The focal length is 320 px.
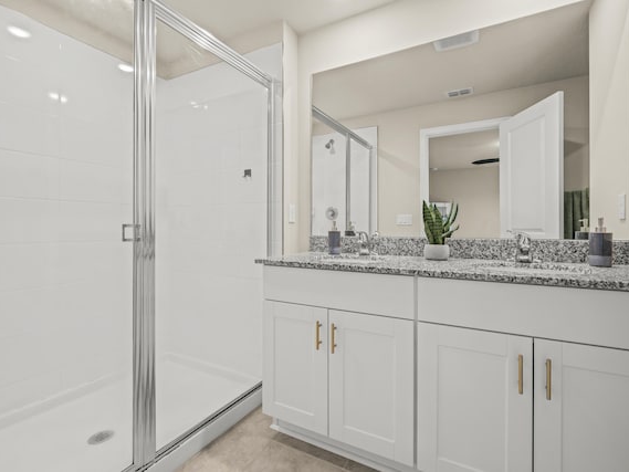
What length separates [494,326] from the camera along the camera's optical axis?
1071mm

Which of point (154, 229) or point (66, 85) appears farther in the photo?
point (66, 85)

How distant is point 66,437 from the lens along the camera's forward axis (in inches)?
58.6

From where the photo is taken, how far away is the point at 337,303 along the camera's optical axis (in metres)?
1.38

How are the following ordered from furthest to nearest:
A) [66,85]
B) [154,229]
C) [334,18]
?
[334,18]
[66,85]
[154,229]

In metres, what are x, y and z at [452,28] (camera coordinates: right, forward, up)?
(0.72, 1.66, 1.08)

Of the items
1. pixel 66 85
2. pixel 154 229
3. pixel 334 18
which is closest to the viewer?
pixel 154 229

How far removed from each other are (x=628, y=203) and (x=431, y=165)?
82cm

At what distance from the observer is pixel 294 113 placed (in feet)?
7.03

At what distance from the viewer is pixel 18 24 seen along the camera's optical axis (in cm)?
150

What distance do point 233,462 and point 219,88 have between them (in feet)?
6.59

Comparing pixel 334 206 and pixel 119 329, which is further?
pixel 334 206

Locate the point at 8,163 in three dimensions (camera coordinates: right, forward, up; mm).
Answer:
(-1395, 1523, 333)

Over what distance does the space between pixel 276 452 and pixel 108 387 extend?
36.2 inches

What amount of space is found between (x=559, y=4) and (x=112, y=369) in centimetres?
275

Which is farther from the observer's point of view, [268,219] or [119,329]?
[268,219]

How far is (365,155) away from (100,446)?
6.27 feet

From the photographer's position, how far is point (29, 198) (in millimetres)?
1587

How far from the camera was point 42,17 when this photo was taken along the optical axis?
1556mm

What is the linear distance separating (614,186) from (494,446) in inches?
44.7

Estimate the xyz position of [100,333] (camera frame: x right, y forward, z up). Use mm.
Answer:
(-1134, 1754, -515)

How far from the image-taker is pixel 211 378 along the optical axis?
1951 mm

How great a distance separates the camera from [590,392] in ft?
3.08
